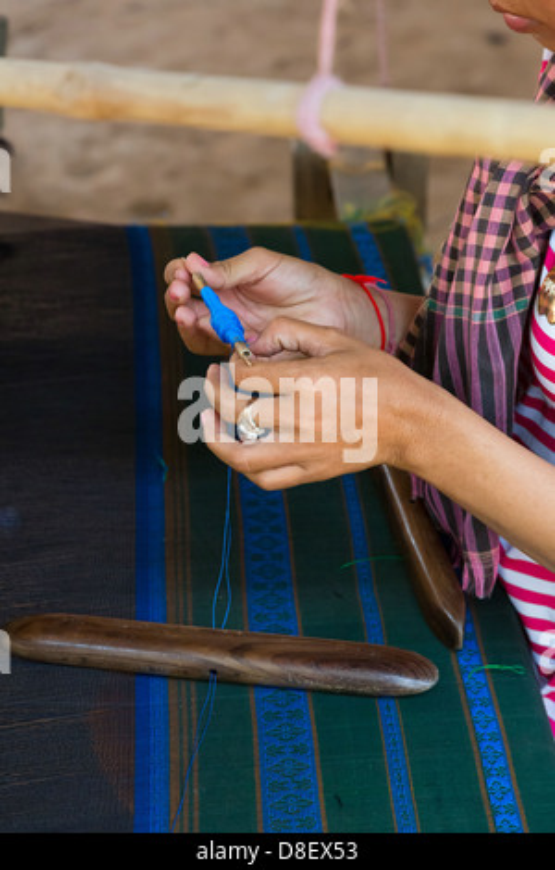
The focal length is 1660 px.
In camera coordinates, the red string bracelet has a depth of 1.21m.
